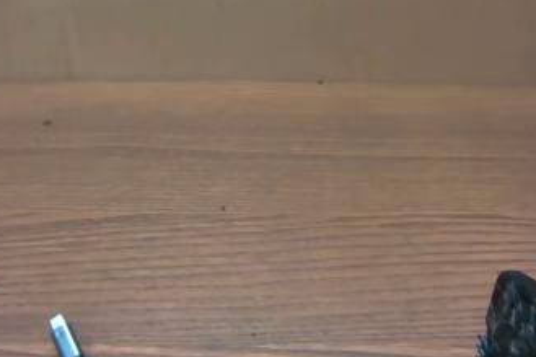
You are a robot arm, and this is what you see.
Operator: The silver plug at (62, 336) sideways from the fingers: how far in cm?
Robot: left by 9.8 cm
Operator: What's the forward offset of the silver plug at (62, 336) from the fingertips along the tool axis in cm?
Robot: around 14.4 cm
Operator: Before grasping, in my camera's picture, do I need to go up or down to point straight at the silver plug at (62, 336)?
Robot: down
